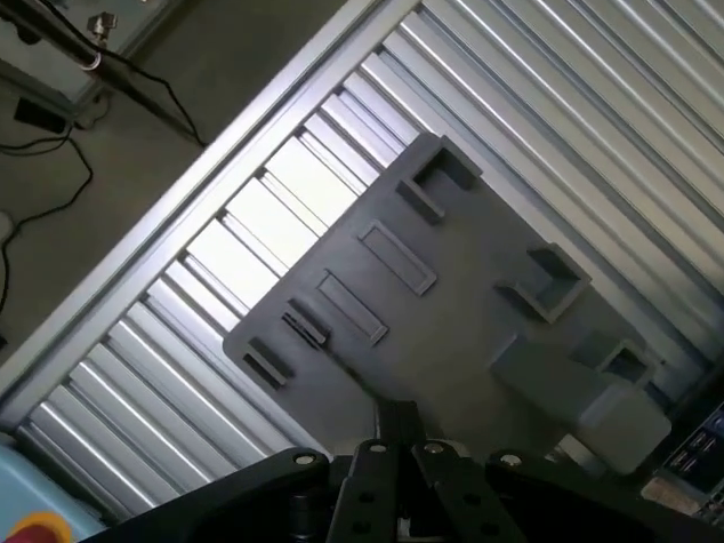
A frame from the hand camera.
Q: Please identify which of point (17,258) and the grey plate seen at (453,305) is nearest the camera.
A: the grey plate seen at (453,305)
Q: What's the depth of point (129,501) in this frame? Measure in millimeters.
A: ~311 mm
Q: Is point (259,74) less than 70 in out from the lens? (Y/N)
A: Y
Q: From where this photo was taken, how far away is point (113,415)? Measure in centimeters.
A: ~31.2 cm
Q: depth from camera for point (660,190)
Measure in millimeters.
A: ~316 mm
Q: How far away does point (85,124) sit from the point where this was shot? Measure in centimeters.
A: ~116.0 cm
